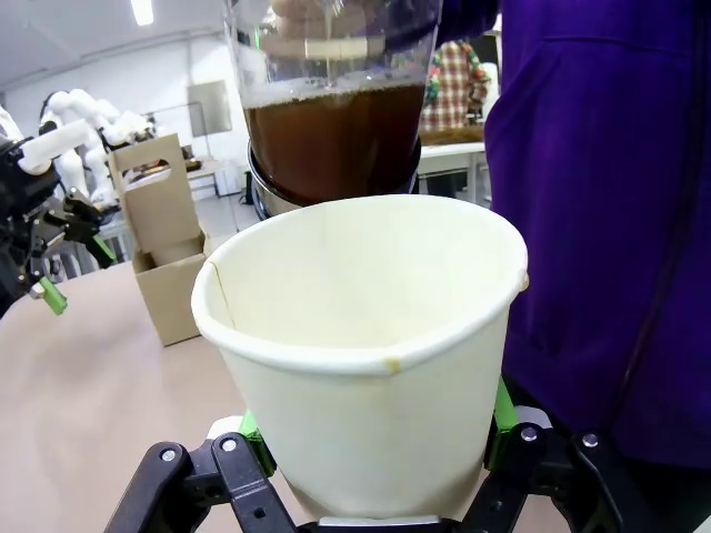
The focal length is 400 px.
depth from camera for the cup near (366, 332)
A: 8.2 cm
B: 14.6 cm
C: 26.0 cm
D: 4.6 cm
B: 14.6 cm
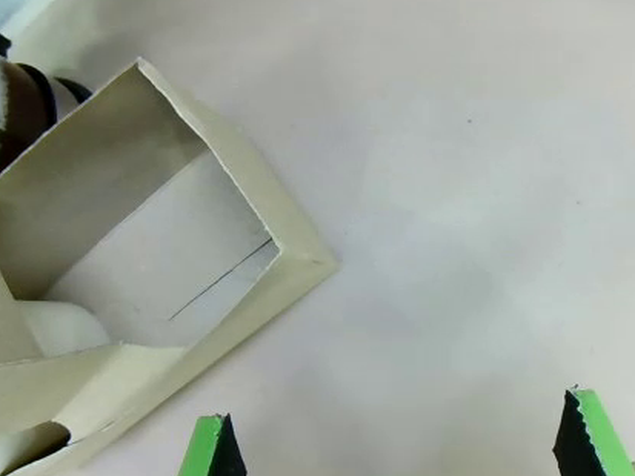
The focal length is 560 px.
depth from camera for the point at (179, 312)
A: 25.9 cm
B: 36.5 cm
A: 25.9 cm
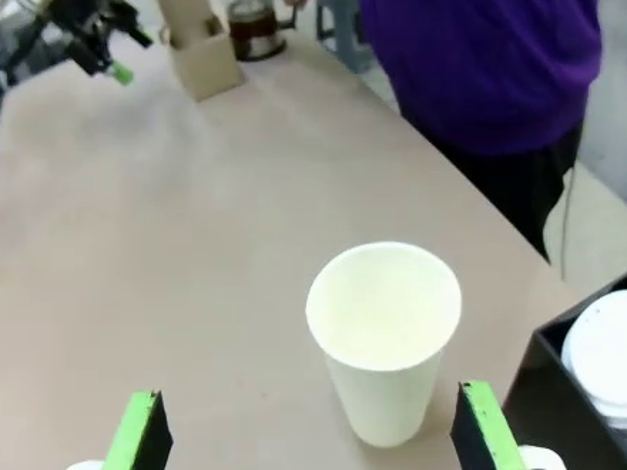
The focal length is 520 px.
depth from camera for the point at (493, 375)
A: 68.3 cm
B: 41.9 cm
B: 41.9 cm
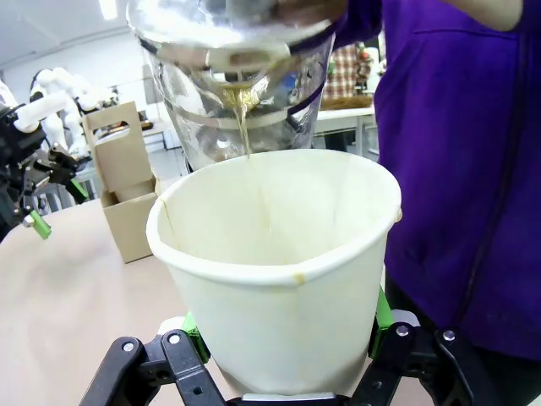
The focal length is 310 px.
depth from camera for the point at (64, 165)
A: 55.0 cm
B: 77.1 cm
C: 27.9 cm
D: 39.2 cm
D: 39.2 cm
